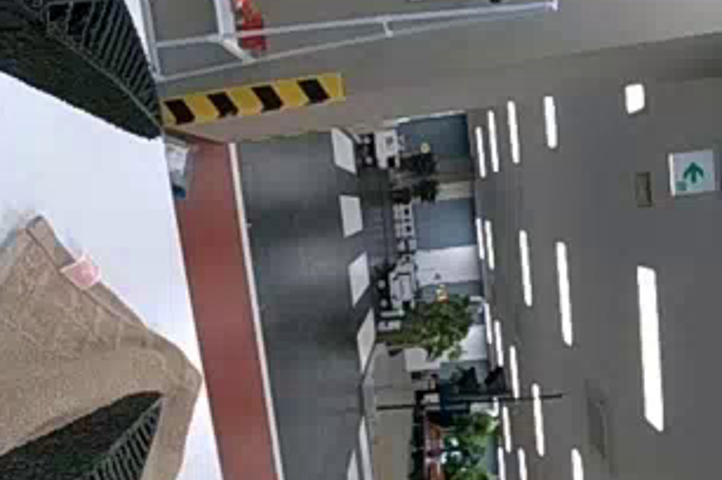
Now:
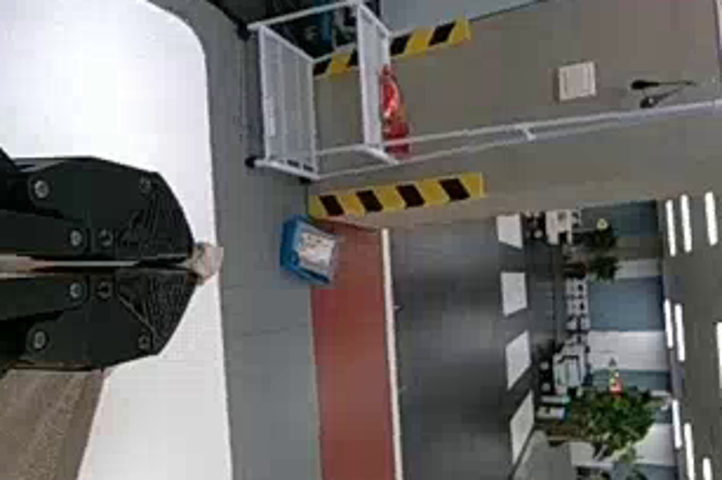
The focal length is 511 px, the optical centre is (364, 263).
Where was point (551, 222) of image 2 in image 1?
[380, 147]
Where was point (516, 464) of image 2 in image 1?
[363, 375]
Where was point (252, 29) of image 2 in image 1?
out of view
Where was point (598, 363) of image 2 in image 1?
[425, 279]
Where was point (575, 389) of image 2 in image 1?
[408, 302]
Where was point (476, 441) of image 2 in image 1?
[329, 356]
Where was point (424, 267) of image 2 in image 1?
[271, 188]
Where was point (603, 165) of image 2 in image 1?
[452, 65]
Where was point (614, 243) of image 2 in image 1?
[434, 168]
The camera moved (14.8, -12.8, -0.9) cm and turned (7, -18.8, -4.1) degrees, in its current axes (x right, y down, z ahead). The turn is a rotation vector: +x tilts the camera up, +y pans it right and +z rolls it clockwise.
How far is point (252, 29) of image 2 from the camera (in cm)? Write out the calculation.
Same point in image 1: out of view, so can't triangulate
Depth ≈ 195.1 cm
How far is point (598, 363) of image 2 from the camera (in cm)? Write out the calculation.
Same point in image 1: (425, 279)
Lens distortion: small
Without the rotation = (425, 279) rotated by (-7, 18.8, 4.1) degrees = (607, 359)
Shift in x = 607 - 598 = 9 px, too small to triangulate
Depth ≈ 1300.4 cm
